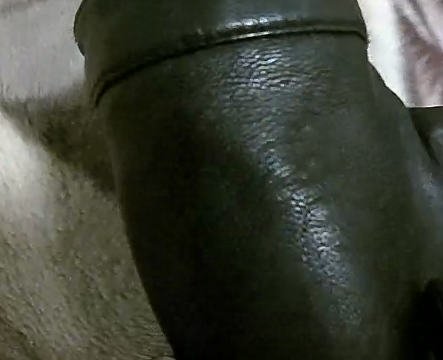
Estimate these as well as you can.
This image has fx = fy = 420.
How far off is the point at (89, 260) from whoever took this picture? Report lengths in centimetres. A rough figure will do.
The point at (89, 260) sits about 14 cm away.
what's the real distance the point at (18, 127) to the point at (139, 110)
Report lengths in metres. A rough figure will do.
0.07 m
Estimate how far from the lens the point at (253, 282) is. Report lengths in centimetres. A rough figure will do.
9 cm from the camera.
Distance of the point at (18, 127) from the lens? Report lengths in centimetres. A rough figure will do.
14 cm or so.
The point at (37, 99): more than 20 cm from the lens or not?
no
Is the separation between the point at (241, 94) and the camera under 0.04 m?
no
